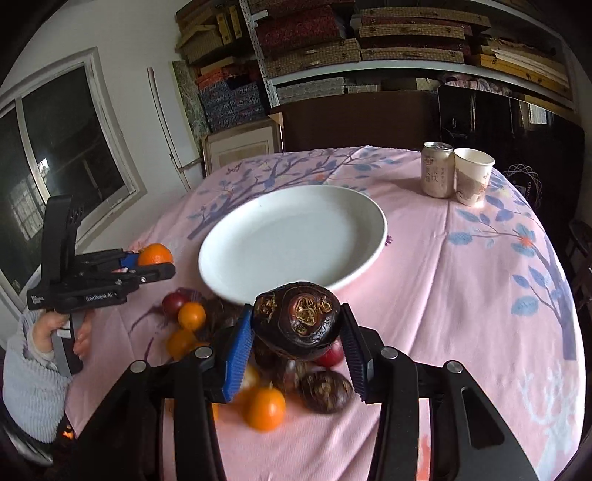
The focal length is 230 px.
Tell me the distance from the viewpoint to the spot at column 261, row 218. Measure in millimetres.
That's 386 millimetres.

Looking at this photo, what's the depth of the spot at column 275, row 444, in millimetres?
That's 134 millimetres.

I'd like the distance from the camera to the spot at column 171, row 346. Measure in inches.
Looks like 7.8 inches.

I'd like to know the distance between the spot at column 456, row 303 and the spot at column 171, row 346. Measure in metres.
That's roughly 0.299 metres.

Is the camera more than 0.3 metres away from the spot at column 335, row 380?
no

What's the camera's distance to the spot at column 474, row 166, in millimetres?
About 245 millimetres.

